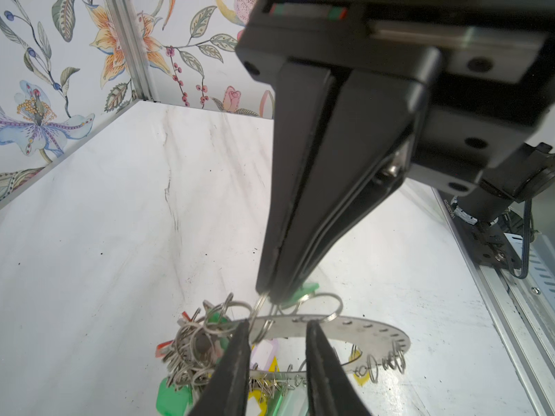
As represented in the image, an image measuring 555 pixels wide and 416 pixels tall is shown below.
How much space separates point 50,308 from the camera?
26.9 centimetres

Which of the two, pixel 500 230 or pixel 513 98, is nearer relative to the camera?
pixel 513 98

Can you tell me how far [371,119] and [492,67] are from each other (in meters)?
0.034

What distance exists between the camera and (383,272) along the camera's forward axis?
0.330 m

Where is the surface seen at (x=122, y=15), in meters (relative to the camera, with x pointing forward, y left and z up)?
(0.539, 0.364, 0.424)

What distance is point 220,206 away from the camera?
0.388 m

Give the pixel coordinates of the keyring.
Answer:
[364, 329]

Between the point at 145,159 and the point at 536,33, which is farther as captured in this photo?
the point at 145,159

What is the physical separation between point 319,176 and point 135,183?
1.400 feet

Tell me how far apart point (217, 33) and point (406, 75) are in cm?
63.8

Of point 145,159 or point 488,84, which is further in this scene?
point 145,159

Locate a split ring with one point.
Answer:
(262, 306)

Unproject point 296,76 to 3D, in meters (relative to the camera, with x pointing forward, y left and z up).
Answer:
(0.076, -0.006, 0.041)

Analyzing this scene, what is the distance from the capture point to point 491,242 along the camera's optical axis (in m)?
0.364

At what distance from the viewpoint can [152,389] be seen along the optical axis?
0.229m

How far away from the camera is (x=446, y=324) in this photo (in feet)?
0.948

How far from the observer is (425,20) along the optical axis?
0.064 meters

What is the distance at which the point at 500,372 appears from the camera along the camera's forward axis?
0.849 ft

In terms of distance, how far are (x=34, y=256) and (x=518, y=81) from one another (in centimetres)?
46.5
